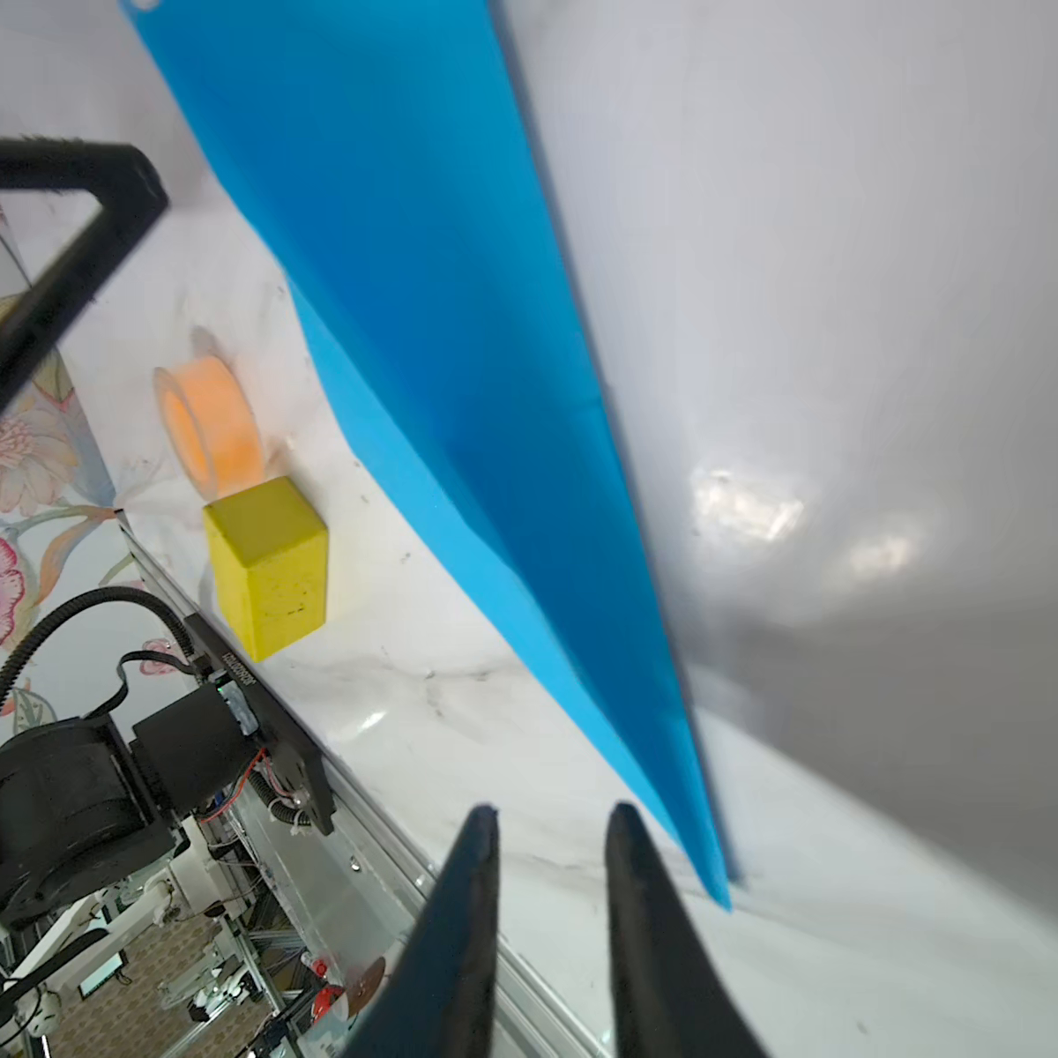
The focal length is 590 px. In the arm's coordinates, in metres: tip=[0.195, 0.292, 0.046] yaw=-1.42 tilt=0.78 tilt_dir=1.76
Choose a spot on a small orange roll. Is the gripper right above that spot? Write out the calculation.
Small orange roll: at (200, 402)
Where the gripper would land: (640, 735)
Gap right in the image ≈ -0.183 m
Gap up in the image ≈ 0.019 m
Image right, in the arm's axes = (cos(yaw), sin(yaw)) = (cos(-1.42), sin(-1.42)) = (0.150, -0.989)
Image up, in the arm's axes = (-sin(yaw), cos(yaw)) = (0.989, 0.150)
Move = gap right * image right + gap up * image up = -0.183 * (0.150, -0.989) + 0.019 * (0.989, 0.150) = (-0.009, 0.184) m
New position = tip + move = (0.195, 0.292) + (-0.009, 0.184) = (0.186, 0.476) m
Distance to move = sqrt((-0.009)^2 + 0.184^2) = 0.184 m
Lined up (within 0.02 m)? 0.184 >= 0.02, so no
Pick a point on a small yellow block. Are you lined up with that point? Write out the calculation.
Small yellow block: at (264, 526)
Where the gripper would land: (640, 735)
Gap right in the image ≈ -0.144 m
Gap up in the image ≈ -0.011 m, after correcting for the viewing angle (in raw pixels, the point is above the landing spot)
Image right, in the arm's axes = (cos(yaw), sin(yaw)) = (cos(-1.42), sin(-1.42)) = (0.150, -0.989)
Image up, in the arm's axes = (-sin(yaw), cos(yaw)) = (0.989, 0.150)
Move = gap right * image right + gap up * image up = -0.144 * (0.150, -0.989) + (-0.011) * (0.989, 0.150) = (-0.032, 0.141) m
New position = tip + move = (0.195, 0.292) + (-0.032, 0.141) = (0.163, 0.433) m
Distance to move = sqrt((-0.032)^2 + 0.141^2) = 0.145 m
Lined up (within 0.02 m)? 0.145 >= 0.02, so no
